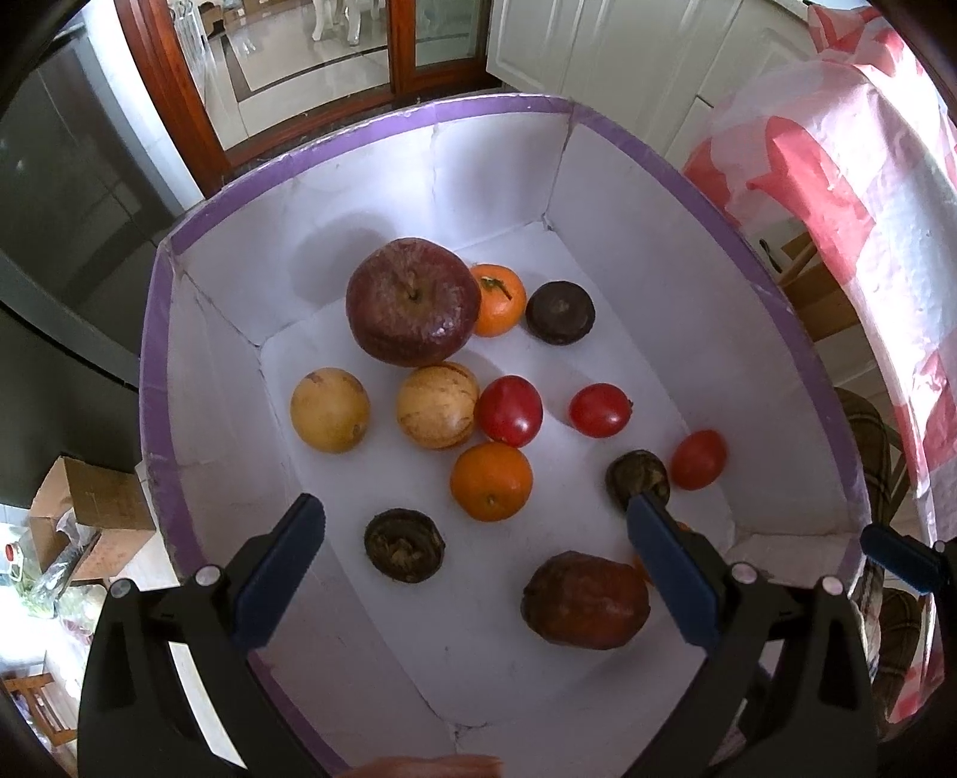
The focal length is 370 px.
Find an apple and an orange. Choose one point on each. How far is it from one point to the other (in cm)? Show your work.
Apple: pixel (413, 298), depth ≈ 15.0 cm
Orange: pixel (490, 482), depth ≈ 16.9 cm
Difference across the image ≈ 8.8 cm
Depth difference = 16.9 - 15.0 = 1.9 cm
Distance = √(difference across the image² + depth difference²) = √(8.8² + 1.9²) = 9.0 cm
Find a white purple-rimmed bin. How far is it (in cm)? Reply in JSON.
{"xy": [374, 665], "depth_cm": 14.4}
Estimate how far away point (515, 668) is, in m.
0.168
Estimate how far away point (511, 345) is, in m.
0.224
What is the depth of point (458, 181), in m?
0.196
